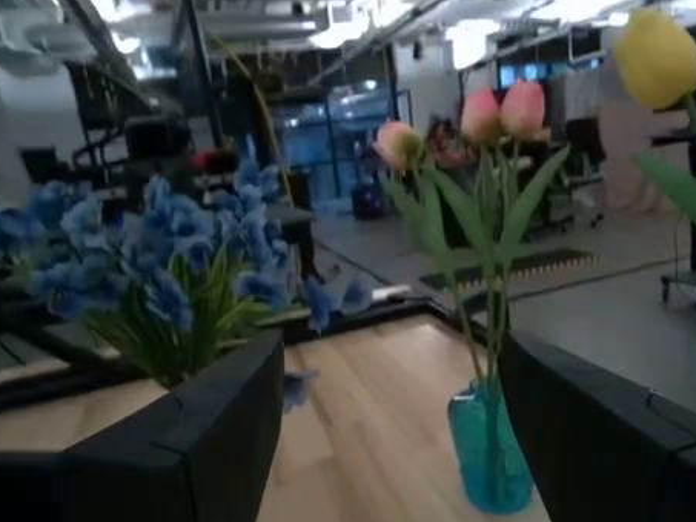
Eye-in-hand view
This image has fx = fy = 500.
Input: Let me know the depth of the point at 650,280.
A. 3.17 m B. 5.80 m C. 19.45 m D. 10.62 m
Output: A
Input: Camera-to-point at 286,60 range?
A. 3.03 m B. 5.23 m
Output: B
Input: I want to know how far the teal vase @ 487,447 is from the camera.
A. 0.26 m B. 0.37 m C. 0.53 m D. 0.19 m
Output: B
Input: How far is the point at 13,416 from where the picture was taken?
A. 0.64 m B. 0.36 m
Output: A
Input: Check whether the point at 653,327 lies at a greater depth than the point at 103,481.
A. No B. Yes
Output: B
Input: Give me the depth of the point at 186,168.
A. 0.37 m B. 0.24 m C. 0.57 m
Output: C
